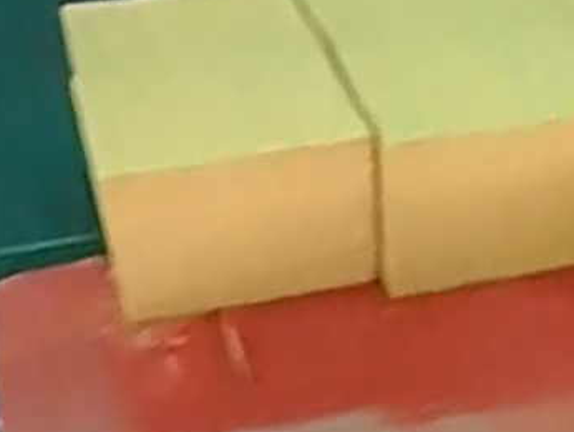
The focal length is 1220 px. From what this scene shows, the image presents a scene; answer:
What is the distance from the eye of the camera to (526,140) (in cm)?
71.6

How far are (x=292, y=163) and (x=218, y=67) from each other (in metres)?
0.172

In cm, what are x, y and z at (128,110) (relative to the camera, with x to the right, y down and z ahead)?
(-11.1, -7.3, 85.7)

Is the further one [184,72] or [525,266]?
[184,72]

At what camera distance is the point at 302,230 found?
75.5cm

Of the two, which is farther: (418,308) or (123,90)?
(123,90)

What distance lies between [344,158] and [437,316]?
0.109 metres

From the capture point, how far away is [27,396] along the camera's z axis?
0.756 meters

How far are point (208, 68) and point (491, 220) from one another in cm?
23.7

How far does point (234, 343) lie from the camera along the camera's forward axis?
0.703 metres

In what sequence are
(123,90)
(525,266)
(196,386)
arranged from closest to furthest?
(196,386)
(525,266)
(123,90)

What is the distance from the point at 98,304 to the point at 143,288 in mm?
40

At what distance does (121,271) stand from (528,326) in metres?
0.249

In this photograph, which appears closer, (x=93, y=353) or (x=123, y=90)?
(x=93, y=353)

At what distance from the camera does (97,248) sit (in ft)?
2.685

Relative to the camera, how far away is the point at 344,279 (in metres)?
0.795

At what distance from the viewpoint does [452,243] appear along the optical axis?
75.2 cm

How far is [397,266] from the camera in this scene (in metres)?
0.759

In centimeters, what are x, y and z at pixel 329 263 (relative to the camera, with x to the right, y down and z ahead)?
(2.7, 3.0, 78.1)

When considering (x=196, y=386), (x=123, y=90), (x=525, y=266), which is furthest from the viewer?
(x=123, y=90)

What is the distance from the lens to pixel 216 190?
0.714 metres

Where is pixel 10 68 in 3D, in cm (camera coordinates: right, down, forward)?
(-21.7, -11.5, 96.4)

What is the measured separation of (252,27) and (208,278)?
197 mm
